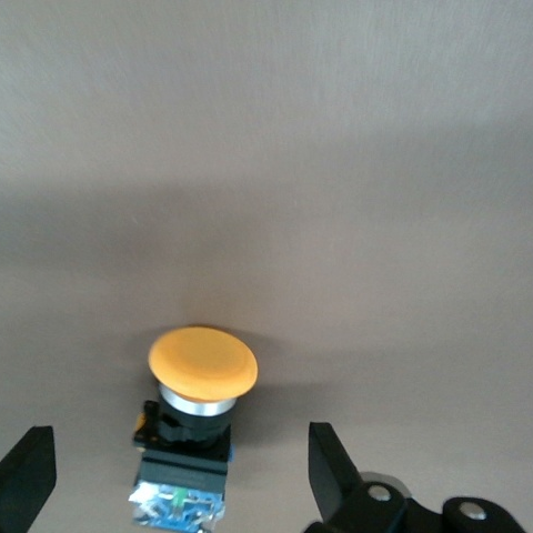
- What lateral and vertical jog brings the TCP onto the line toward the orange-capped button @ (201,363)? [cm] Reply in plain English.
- That's 0.7 cm right and 3.2 cm up.
